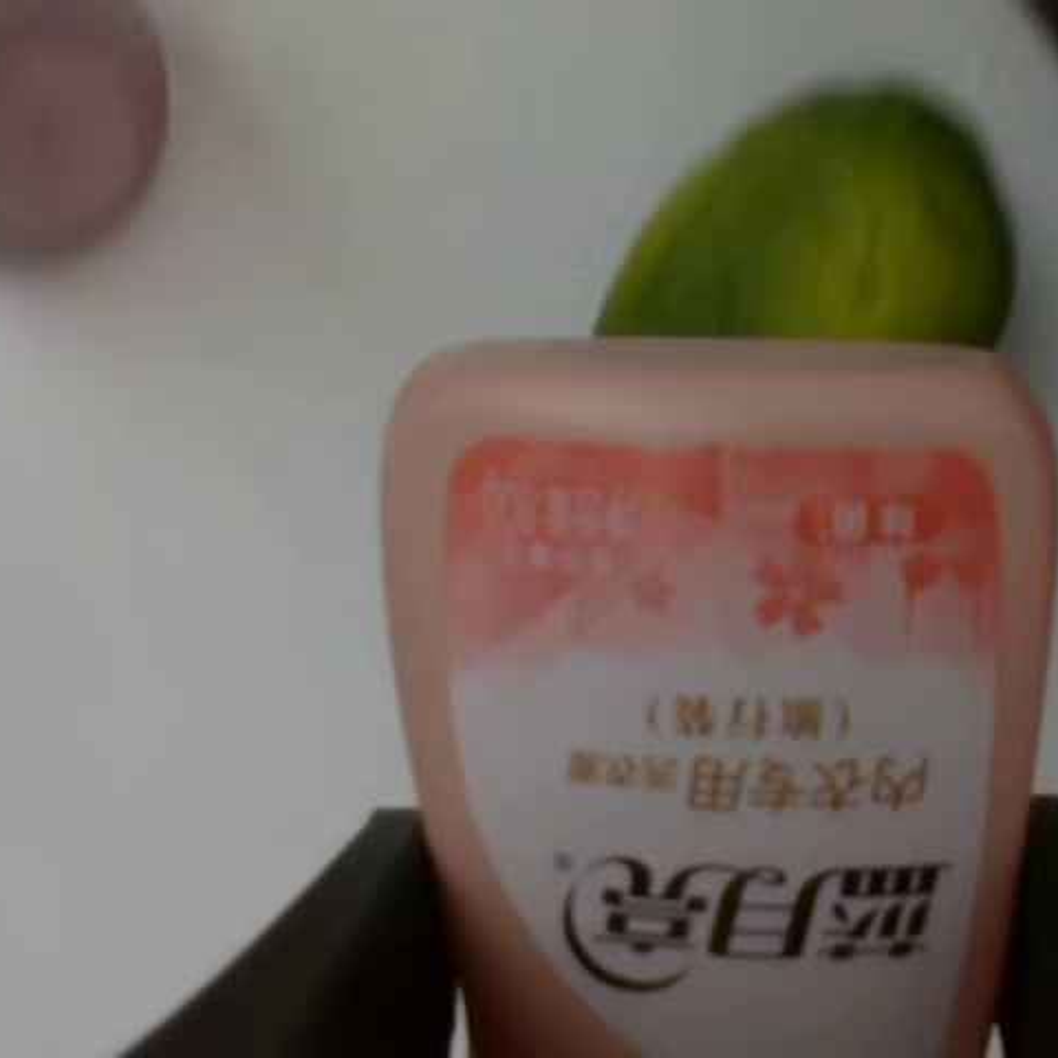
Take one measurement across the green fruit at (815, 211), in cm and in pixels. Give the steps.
Real size ~ 6.1 cm
Edges: (659, 207), (1005, 218)
Apparent size = sqrt((1005 - 659)**2 + (218 - 207)**2) = 346 px
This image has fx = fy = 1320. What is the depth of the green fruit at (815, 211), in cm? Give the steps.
Depth = focal length * real size / apparent size = 1320 * 6.1 / 346 = 23.3 cm
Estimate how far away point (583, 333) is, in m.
0.28
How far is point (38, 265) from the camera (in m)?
0.28
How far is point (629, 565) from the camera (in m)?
0.09
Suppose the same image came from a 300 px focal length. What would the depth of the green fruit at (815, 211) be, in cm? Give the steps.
Depth = focal length * real size / apparent size = 300 * 6.1 / 346 = 5.3 cm
